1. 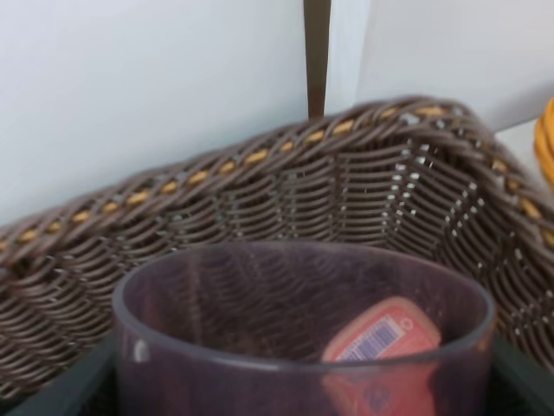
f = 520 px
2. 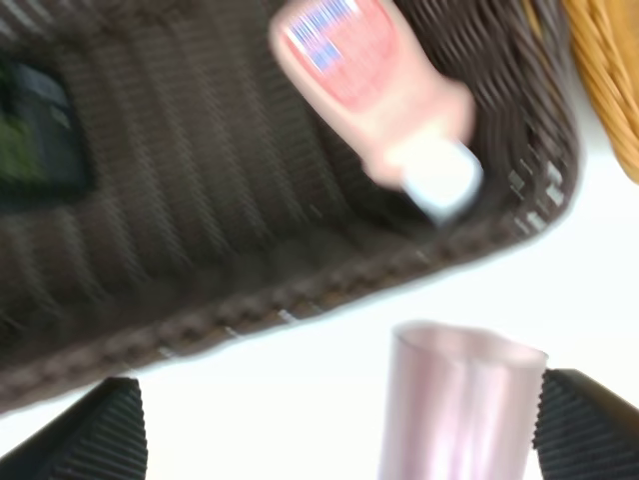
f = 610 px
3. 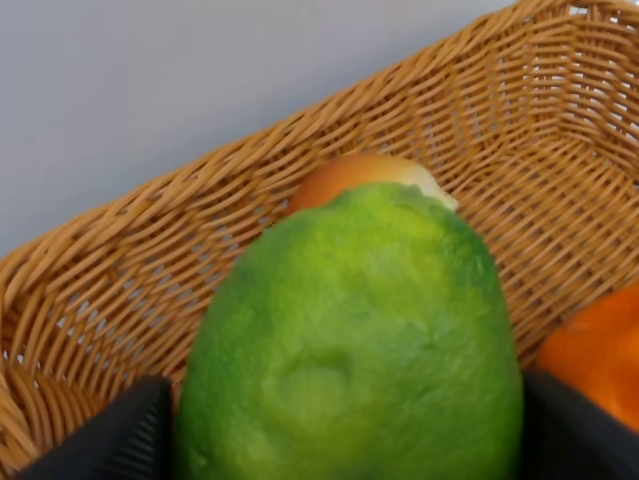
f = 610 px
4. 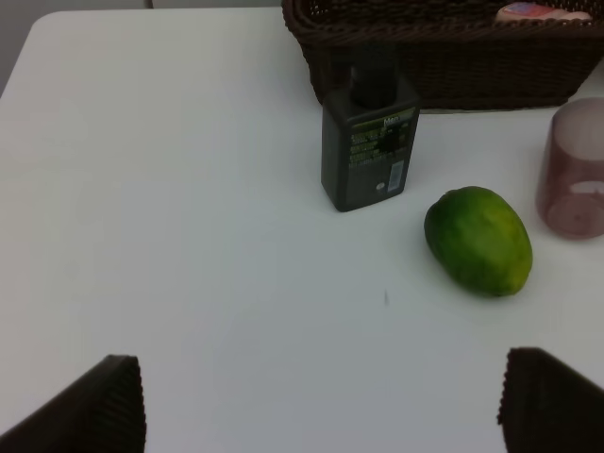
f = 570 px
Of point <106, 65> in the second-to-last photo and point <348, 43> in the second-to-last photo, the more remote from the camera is point <348, 43> in the second-to-last photo.
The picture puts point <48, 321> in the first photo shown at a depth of 9.4 inches.
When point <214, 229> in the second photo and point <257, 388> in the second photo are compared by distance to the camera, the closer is point <257, 388> in the second photo.
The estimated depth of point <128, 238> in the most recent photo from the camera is 15.5 inches.
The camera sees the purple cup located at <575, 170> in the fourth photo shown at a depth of 13.6 inches.
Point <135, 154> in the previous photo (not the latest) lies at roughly 11.1 inches from the camera.
